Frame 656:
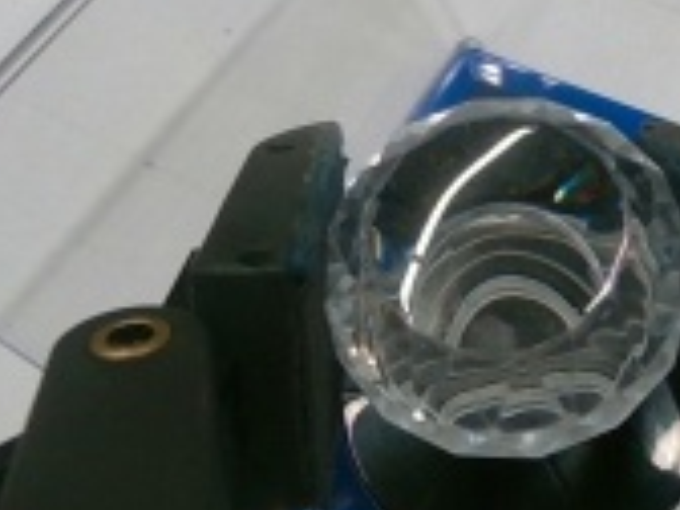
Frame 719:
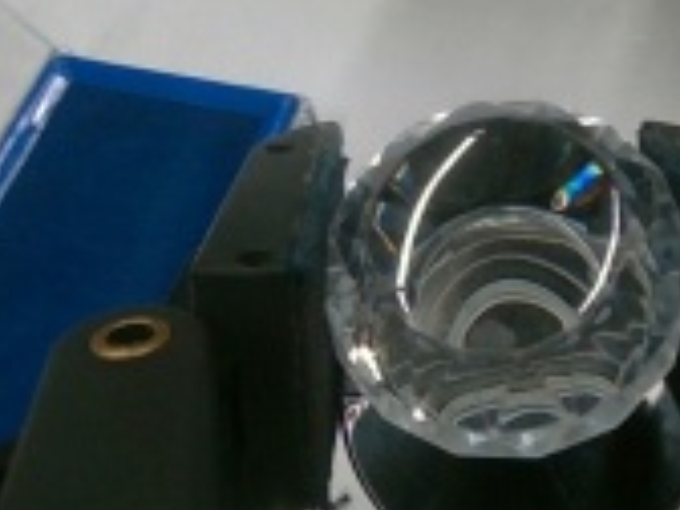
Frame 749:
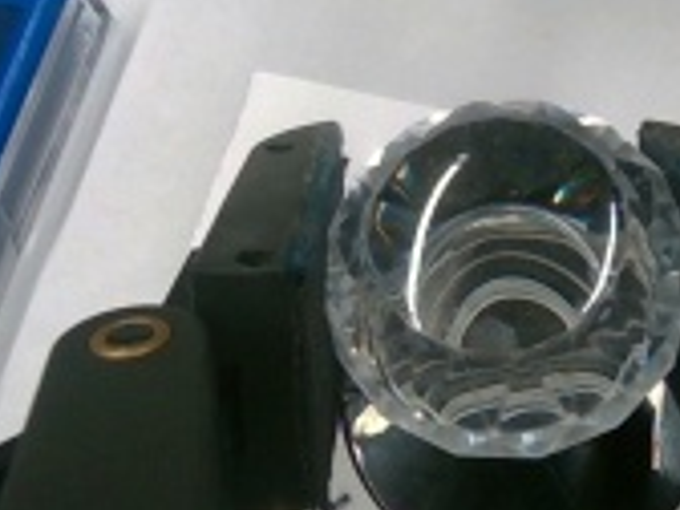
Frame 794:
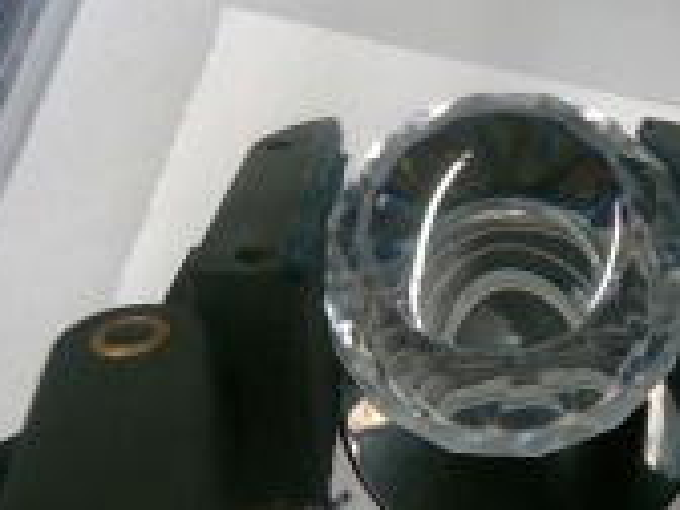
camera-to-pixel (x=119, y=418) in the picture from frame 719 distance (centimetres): 6.8
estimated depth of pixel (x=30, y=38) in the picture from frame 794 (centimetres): 17.2
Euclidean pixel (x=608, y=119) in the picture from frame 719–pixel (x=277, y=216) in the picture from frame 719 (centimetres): 18.0
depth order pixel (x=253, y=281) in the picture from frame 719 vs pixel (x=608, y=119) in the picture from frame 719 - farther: pixel (x=608, y=119) in the picture from frame 719
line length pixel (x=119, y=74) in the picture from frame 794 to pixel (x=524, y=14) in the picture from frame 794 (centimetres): 7.5
